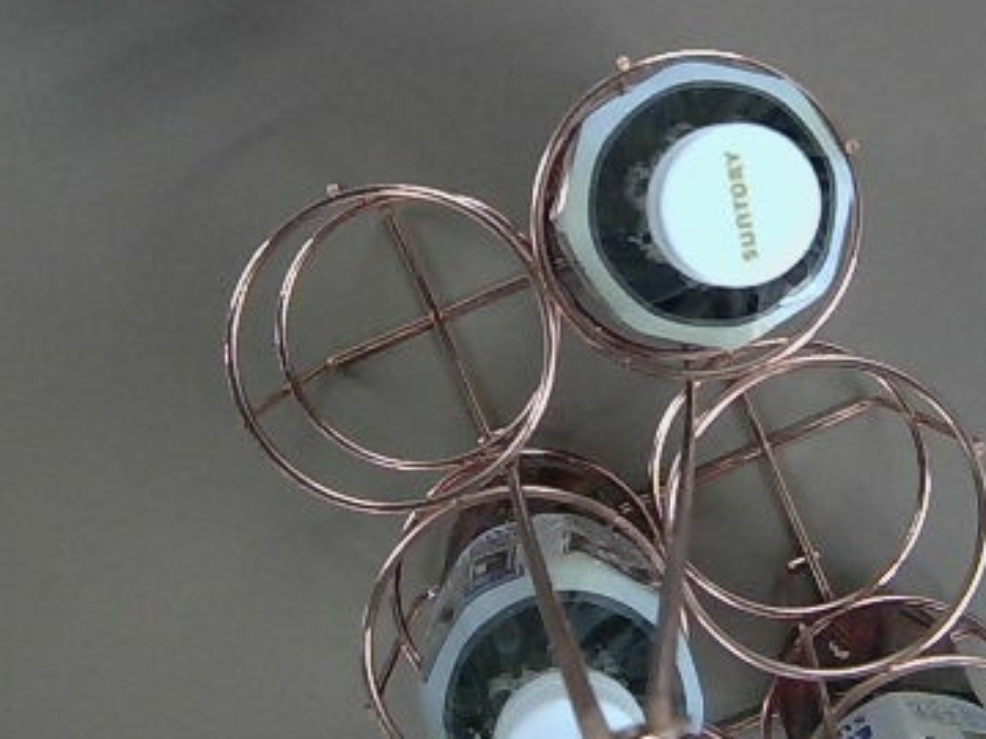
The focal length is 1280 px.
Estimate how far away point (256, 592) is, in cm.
45.1
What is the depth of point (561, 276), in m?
0.329
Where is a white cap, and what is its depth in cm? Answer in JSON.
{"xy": [731, 190], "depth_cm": 26.7}
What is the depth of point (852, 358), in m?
0.443
